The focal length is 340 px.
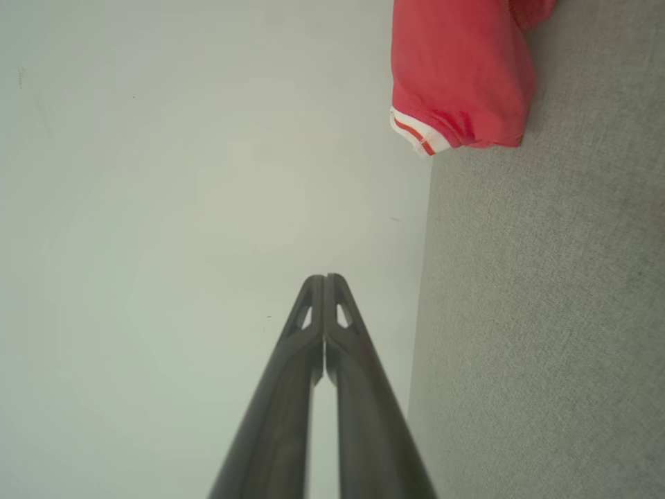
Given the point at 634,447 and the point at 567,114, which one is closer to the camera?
the point at 634,447

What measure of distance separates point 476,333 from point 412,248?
0.330m

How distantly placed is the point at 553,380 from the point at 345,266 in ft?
1.452

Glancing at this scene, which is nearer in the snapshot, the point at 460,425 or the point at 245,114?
the point at 460,425

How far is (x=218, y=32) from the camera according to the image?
47.8 centimetres

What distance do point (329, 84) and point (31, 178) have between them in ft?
1.572

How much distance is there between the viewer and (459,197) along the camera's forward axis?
0.315 metres

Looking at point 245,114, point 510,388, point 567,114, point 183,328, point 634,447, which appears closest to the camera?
point 634,447

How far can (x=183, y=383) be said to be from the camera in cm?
69.8

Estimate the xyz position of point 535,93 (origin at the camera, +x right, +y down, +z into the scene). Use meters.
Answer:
(0.116, -0.089, 0.195)

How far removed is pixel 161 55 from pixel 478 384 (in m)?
0.562

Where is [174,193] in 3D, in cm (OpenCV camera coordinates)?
(-25.3, -8.9, 55.7)

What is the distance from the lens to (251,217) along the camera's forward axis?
57.6cm

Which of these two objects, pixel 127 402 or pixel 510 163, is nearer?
pixel 510 163

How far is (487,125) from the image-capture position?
187mm

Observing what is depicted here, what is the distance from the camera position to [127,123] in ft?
1.684

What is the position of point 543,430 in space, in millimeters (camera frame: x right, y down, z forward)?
(125, 107, 188)

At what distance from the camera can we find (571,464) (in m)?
0.165

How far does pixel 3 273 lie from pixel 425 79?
0.735 metres

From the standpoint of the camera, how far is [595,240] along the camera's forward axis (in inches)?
6.06

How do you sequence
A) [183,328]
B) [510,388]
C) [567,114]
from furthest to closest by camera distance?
[183,328] → [510,388] → [567,114]

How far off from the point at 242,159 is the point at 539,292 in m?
0.465

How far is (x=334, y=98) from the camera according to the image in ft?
1.669
